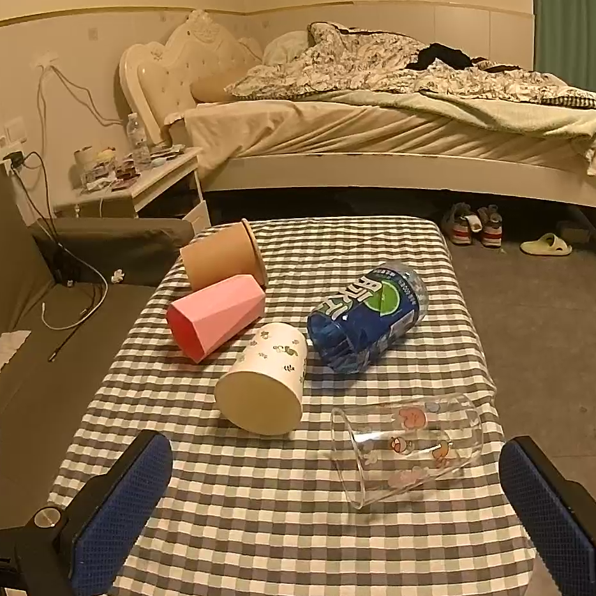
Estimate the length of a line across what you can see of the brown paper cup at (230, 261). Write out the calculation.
True size ≈ 8.6 cm
Opposite edges: (188, 277), (259, 251)
Apparent size = √((259 − 188)² + (277 − 251)²) = 76 px
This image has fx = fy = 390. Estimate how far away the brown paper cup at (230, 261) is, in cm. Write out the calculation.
Depth = focal length × true size / apparent size = 390 × 8.6 / 76 = 44.1 cm
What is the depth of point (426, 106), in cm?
123.9
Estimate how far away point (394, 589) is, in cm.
21.2
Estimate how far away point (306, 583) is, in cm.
21.9
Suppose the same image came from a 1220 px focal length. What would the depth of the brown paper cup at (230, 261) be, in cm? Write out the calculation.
Depth = focal length × true size / apparent size = 1220 × 8.6 / 76 = 138.1 cm
